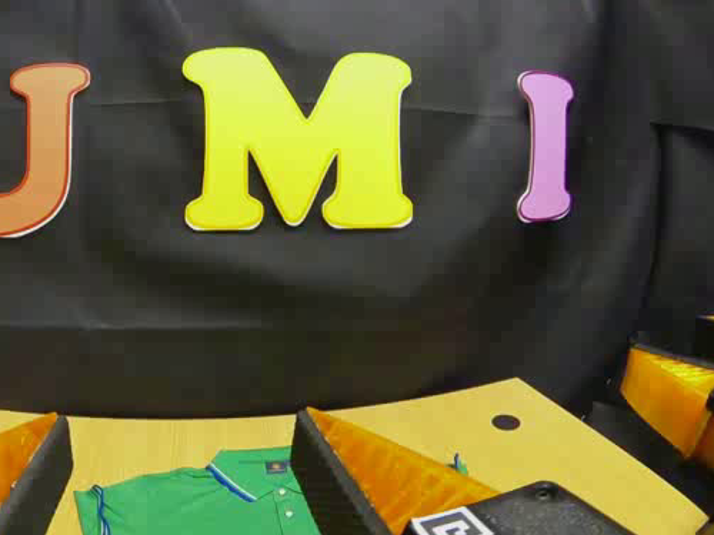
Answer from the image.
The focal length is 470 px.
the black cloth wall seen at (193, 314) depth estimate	0.620 m.
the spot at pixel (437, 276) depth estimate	0.736 m.
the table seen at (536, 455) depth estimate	0.613 m.
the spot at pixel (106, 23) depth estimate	0.509 m.
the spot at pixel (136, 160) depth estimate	0.555 m.
